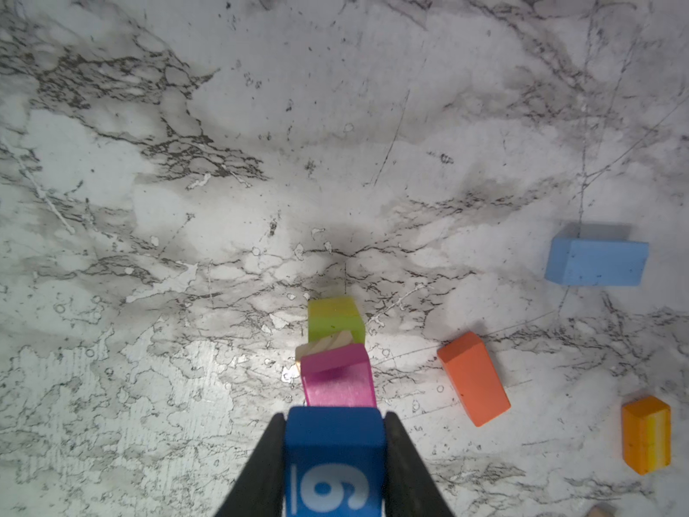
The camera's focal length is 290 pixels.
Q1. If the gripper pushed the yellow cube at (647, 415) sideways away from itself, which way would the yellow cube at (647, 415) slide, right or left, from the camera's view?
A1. Right.

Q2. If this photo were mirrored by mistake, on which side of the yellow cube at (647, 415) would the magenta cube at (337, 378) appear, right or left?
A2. Right.

